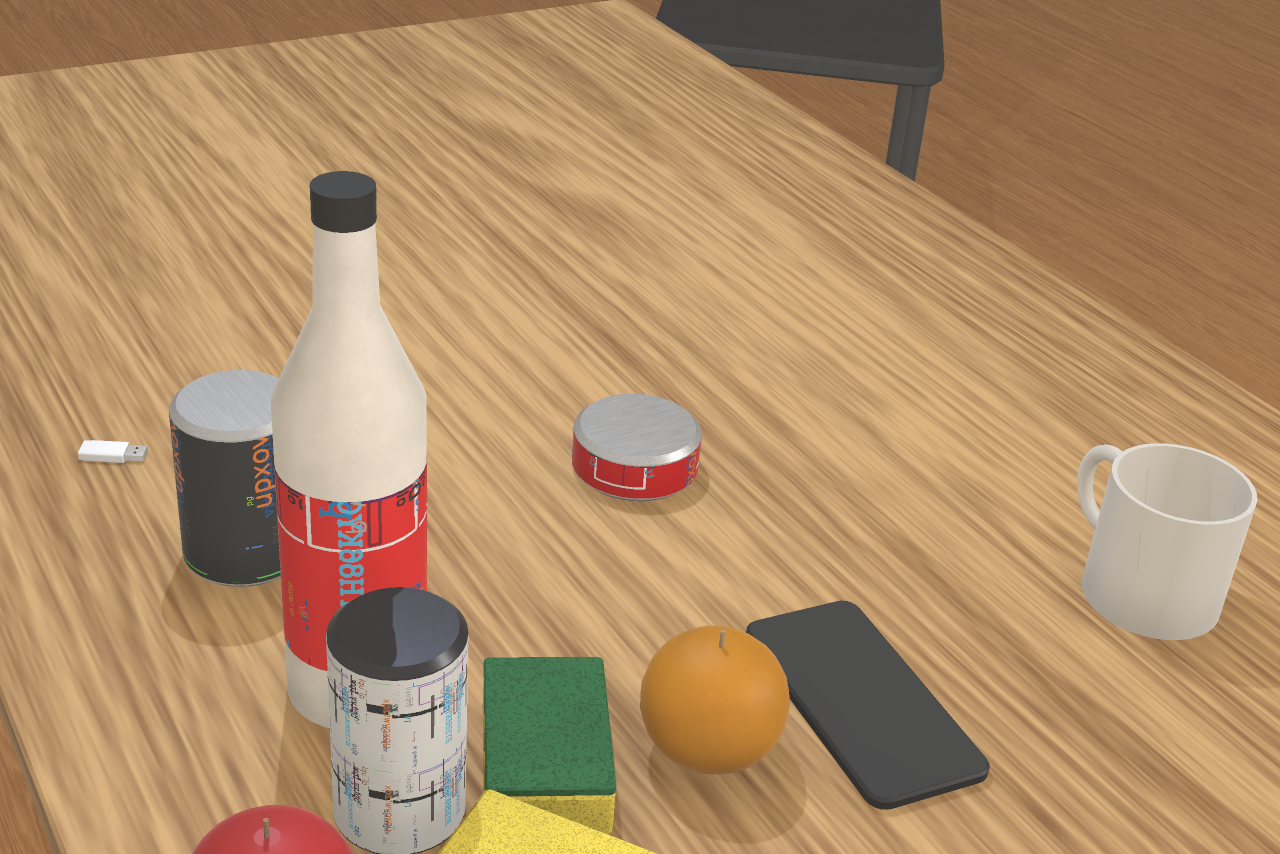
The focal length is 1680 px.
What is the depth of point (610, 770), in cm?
83.9
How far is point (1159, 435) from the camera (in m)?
1.210
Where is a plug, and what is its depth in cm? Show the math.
Location: (111, 451)
Opposite edges: (79, 450), (146, 453)
Apparent size = √((146 - 79)² + (453 - 450)²) = 67 px
Real size ≈ 4.3 cm
Depth = focal length · real size / apparent size = 1680 · 4.3 / 67 = 107.8 cm
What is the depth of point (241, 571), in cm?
98.3
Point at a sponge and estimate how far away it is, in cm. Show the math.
Location: (550, 736)
Opposite edges: (483, 745), (611, 745)
Apparent size = 611 - 483 = 128 px
Real size ≈ 6.5 cm
Depth = focal length · real size / apparent size = 1680 · 6.5 / 128 = 85.3 cm
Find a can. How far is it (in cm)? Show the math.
Location: (398, 719)
Opposite edges: (330, 720), (466, 720)
Apparent size = 466 - 330 = 136 px
Real size ≈ 6.4 cm
Depth = focal length · real size / apparent size = 1680 · 6.4 / 136 = 79.1 cm
